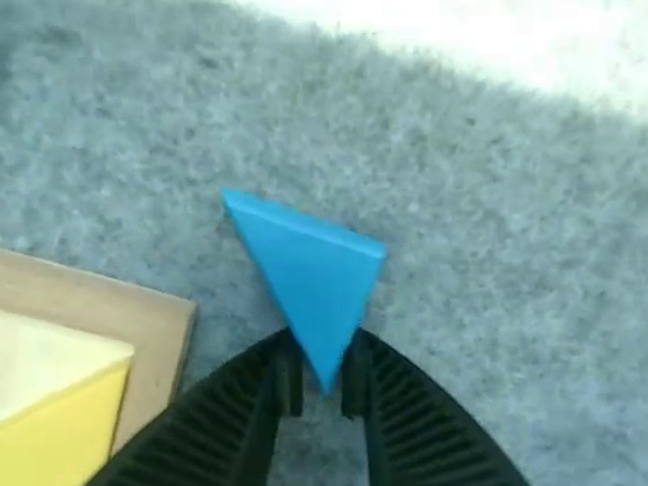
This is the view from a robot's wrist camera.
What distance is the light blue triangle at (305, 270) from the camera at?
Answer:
103 millimetres
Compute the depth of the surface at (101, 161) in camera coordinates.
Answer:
110 millimetres
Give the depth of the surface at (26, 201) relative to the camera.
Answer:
113 millimetres
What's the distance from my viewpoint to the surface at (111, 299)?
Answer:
108 millimetres
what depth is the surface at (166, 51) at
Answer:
105 millimetres
